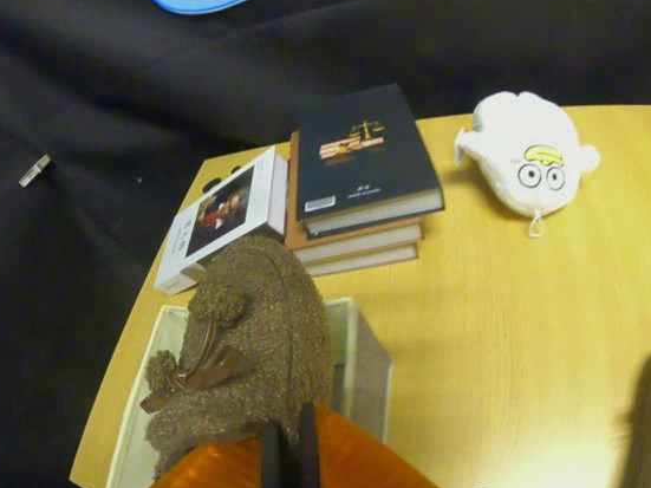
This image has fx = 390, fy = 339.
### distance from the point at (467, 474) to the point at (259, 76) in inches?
32

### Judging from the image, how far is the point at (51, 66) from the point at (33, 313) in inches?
28

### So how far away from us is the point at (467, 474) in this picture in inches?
12

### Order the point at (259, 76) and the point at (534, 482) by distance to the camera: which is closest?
point at (534, 482)

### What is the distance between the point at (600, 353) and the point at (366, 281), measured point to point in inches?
12

